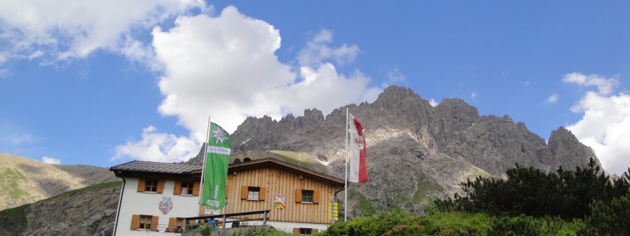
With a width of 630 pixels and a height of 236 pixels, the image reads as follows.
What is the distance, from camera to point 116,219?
112 ft

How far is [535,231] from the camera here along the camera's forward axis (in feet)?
47.8

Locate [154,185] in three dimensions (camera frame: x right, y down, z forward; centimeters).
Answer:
(-1254, 524, 3538)

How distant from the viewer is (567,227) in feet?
65.0

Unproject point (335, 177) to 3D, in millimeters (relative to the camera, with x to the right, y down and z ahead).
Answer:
(1660, 4746, 35969)

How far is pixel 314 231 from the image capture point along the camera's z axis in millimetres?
32656

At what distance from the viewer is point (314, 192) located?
3416cm

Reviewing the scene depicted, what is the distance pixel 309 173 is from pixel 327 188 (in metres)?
2.02

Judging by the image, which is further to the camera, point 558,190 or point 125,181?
point 125,181

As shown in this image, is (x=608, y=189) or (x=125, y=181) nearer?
(x=608, y=189)

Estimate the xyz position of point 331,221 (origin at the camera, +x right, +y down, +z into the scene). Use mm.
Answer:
(1238, 7779, 34031)

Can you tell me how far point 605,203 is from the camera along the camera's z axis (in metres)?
18.1

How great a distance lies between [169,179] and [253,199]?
23.6 feet

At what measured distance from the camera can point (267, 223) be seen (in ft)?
105

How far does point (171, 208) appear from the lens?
34625mm

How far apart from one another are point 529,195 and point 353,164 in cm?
1082

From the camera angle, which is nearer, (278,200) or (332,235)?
(332,235)

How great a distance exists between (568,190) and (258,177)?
20410 mm

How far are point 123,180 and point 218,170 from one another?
1061 centimetres

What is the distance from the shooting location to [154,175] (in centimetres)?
3516

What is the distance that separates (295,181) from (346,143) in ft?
17.3
